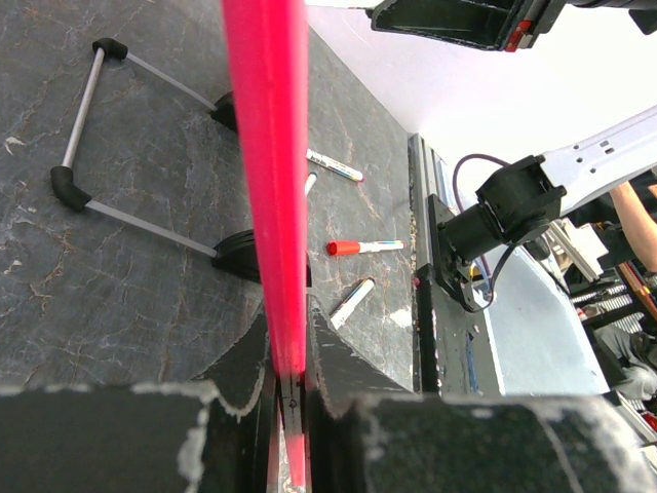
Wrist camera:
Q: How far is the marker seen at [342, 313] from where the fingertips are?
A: about 20.2 cm
